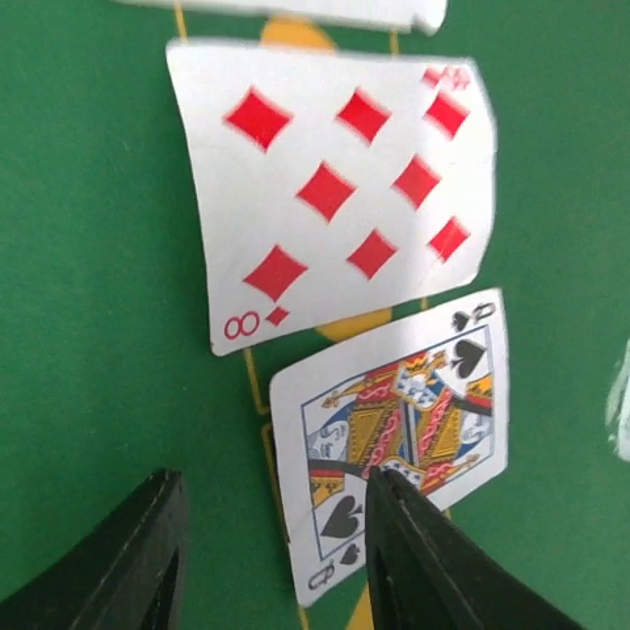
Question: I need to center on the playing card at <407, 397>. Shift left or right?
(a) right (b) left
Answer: a

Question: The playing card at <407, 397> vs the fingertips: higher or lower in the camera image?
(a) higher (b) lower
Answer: a

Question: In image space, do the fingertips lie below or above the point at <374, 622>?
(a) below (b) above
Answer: b

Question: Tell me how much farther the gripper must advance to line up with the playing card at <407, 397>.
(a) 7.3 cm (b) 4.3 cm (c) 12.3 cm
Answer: b

